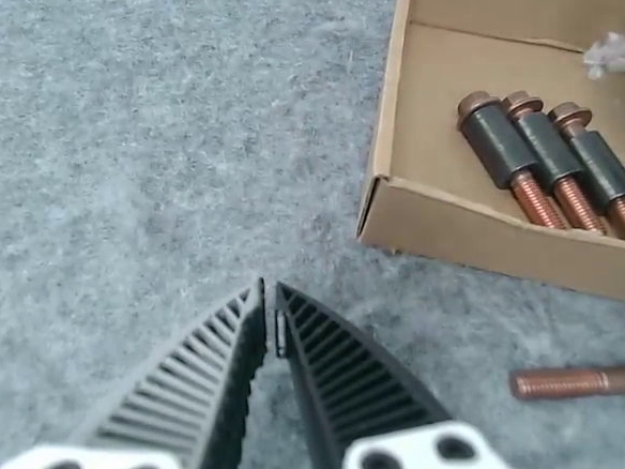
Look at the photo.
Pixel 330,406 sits 0.09 m from the camera.
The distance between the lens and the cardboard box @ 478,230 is 0.16 m.
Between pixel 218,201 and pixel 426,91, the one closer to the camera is pixel 218,201.
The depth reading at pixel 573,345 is 0.18 m.
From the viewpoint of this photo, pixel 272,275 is 0.18 m away.
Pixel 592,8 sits 0.25 m from the camera.
